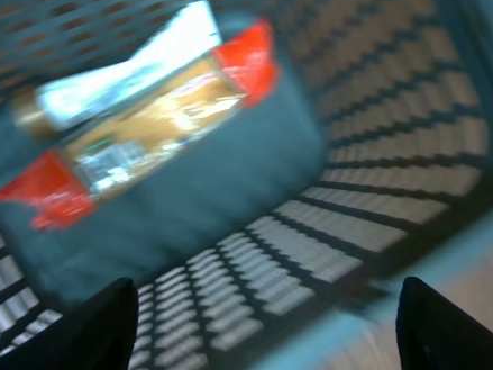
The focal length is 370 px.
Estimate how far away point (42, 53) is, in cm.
32.0
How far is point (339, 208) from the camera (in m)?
0.332
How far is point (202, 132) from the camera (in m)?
0.378
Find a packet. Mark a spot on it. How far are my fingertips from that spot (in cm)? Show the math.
Where the fingertips would meet: at (258, 298), depth ≈ 9.5 cm
Packet: at (101, 160), depth ≈ 35.0 cm
Forward = object depth - fingertip depth = 35.0 - 9.5 = 25.5 cm
Right of the fingertips ≈ -15.3 cm
Down from the fingertips ≈ -4.2 cm
Total distance = sqrt(forward^2 + right^2 + down^2) = sqrt(25.5^2 + (-15.3)^2 + (-4.2)^2) = 30.0 cm
